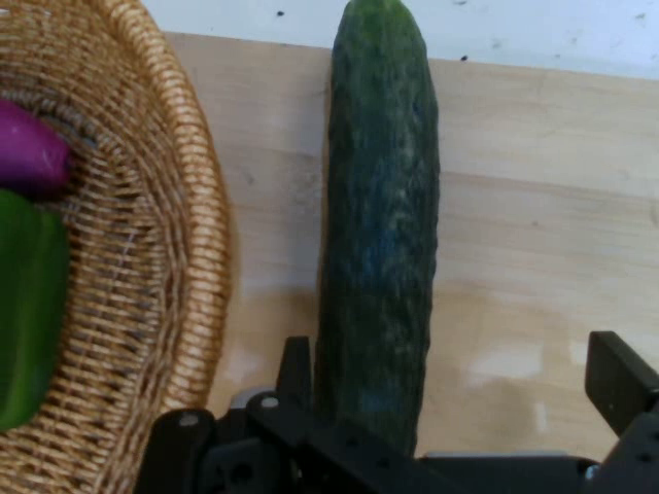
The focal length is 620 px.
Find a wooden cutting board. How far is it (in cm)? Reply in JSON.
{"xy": [535, 205], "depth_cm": 23.3}
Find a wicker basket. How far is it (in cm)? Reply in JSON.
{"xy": [154, 258], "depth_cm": 24.4}
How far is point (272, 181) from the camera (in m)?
0.249
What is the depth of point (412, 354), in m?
0.184
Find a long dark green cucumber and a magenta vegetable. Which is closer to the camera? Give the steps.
Long dark green cucumber: at (381, 226), depth: about 18.6 cm
Magenta vegetable: at (30, 159), depth: about 22.2 cm
Compare the depths: 18.6 < 22.2
Closer to the camera: long dark green cucumber
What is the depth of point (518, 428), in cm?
22.0
